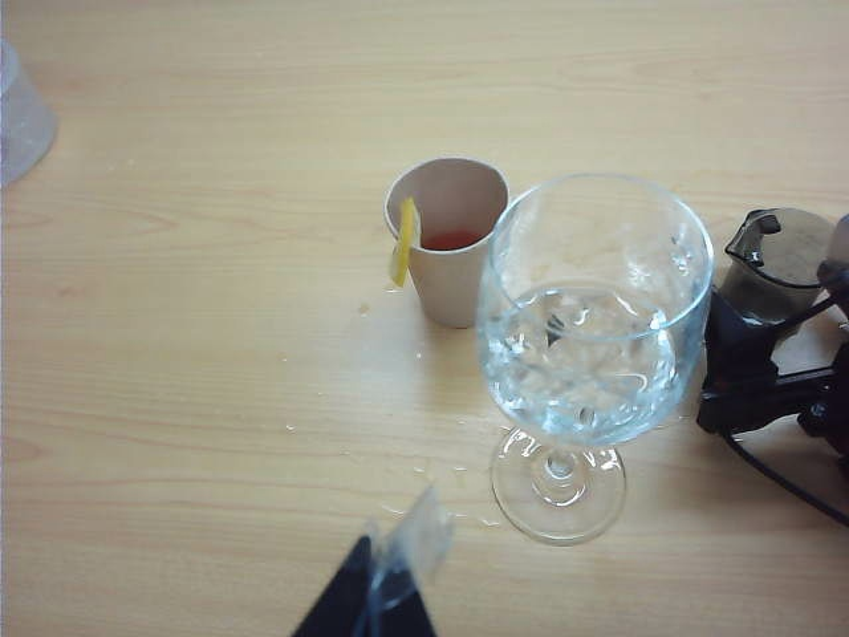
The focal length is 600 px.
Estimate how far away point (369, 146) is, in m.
0.519
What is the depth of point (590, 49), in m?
0.561
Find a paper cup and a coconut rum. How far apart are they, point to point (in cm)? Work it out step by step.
Paper cup: pixel (451, 254), depth ≈ 32.4 cm
Coconut rum: pixel (584, 365), depth ≈ 19.9 cm
Offset across the image ≈ 6.5 cm
Depth offset = 32.4 - 19.9 = 12.5 cm
Total distance = √(offset across the image² + depth offset²) = √(6.5² + 12.5²) = 14.1 cm
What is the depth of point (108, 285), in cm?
46.1
